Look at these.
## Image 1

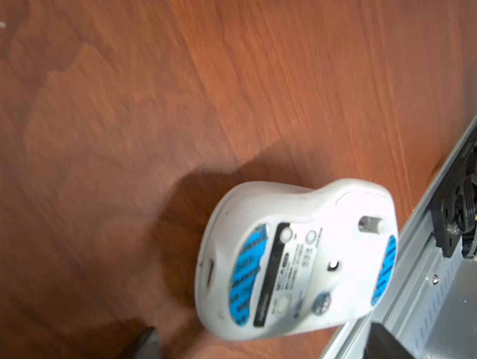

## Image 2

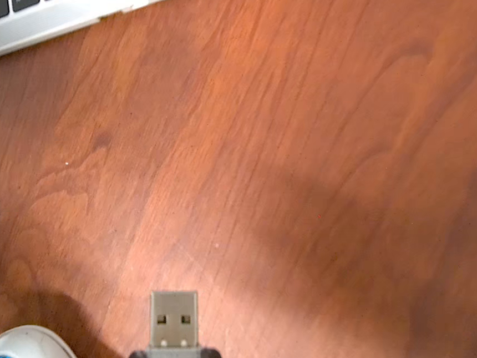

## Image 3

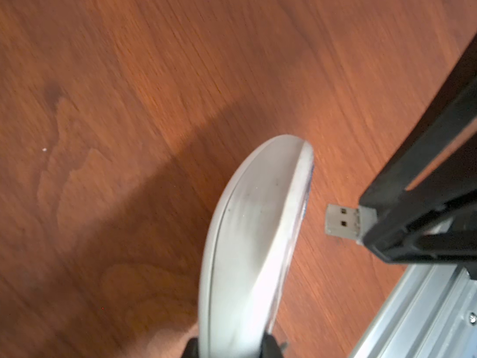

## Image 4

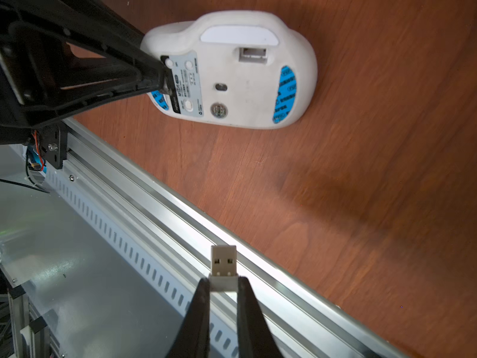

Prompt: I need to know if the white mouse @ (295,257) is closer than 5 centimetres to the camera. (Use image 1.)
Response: nope

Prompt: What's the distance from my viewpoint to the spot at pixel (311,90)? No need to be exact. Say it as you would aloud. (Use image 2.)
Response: sixteen centimetres

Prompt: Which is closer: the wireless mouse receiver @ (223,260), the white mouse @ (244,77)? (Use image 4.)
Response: the wireless mouse receiver

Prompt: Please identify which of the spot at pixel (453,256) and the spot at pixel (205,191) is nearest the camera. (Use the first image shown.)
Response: the spot at pixel (205,191)

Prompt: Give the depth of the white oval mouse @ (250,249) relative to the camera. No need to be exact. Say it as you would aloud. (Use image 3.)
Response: nine centimetres

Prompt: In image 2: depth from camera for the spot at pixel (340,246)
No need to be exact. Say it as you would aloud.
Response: sixteen centimetres

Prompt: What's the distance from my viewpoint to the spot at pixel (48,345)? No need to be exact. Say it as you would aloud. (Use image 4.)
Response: fifty centimetres

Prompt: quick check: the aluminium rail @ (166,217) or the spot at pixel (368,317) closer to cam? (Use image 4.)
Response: the spot at pixel (368,317)

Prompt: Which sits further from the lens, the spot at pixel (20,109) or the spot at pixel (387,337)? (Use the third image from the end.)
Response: the spot at pixel (20,109)

